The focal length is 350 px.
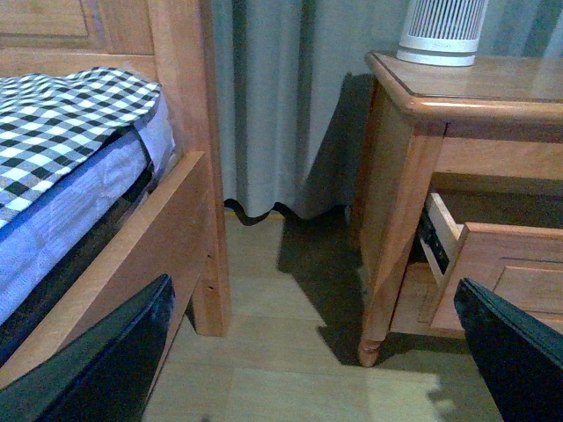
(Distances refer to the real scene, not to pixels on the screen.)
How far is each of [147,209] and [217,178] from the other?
0.212 meters

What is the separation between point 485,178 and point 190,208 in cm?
37.9

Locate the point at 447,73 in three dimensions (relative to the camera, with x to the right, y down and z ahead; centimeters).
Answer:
(24.4, -21.0, 51.2)

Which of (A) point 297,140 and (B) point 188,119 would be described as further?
(A) point 297,140

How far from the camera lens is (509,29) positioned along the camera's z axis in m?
0.747

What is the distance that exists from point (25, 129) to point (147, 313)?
277 mm

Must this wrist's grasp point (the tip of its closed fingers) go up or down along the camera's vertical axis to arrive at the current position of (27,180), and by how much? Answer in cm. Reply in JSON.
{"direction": "up", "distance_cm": 4.5}

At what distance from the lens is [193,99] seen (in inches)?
17.59

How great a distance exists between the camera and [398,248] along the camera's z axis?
19.28 inches

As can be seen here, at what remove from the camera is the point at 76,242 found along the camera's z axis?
26.8 centimetres

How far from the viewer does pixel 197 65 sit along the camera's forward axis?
423 millimetres

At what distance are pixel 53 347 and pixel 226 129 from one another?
2.546 feet

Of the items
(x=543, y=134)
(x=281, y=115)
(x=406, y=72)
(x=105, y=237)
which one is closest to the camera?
(x=105, y=237)

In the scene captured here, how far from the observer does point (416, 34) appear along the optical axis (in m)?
0.591

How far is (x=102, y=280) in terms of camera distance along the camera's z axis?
0.254 m

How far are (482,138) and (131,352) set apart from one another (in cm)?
44.2

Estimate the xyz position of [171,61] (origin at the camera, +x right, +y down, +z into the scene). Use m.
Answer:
(-0.133, -0.186, 0.421)

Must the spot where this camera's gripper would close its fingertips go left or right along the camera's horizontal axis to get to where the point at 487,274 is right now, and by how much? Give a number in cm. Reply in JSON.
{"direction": "right", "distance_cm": 20.0}

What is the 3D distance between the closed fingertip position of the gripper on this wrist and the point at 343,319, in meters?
0.675

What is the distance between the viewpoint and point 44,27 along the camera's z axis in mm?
430

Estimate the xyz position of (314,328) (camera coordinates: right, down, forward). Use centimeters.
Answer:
(6.8, 22.9, 71.5)

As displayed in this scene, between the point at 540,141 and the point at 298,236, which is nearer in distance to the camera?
the point at 540,141

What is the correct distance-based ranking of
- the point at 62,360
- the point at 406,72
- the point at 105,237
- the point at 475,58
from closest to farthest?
the point at 62,360 < the point at 105,237 < the point at 406,72 < the point at 475,58

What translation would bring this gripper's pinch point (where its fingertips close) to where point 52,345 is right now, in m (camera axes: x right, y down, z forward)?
(-0.144, 0.055, 0.104)

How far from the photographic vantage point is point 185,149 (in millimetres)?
483

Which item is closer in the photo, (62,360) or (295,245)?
(62,360)

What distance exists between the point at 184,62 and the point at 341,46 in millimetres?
475
